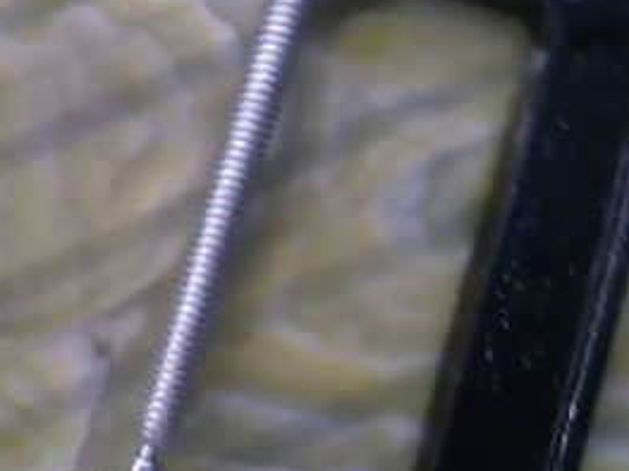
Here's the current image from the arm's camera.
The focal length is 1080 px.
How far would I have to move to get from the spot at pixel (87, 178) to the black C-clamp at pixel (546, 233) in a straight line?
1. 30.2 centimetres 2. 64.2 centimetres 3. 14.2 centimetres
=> 3. 14.2 centimetres
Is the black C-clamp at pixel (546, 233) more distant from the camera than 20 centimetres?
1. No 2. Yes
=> 2. Yes
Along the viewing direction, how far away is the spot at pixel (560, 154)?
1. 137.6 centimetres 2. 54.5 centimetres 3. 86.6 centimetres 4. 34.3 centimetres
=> 4. 34.3 centimetres
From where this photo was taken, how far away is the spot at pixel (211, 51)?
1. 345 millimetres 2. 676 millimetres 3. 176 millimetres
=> 1. 345 millimetres
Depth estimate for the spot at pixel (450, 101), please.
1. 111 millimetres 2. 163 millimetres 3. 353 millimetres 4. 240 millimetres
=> 3. 353 millimetres
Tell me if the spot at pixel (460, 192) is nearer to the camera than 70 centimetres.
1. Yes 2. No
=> 1. Yes
